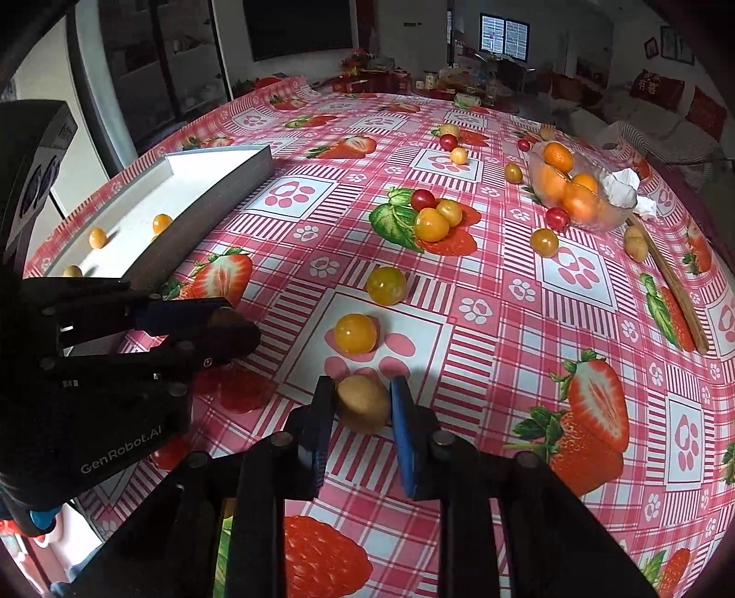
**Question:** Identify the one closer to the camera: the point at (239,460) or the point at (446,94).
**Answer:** point at (239,460)

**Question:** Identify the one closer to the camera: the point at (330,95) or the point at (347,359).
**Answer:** point at (347,359)

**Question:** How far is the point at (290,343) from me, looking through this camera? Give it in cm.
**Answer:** 14.8

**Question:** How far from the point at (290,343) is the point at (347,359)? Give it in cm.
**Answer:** 3.3

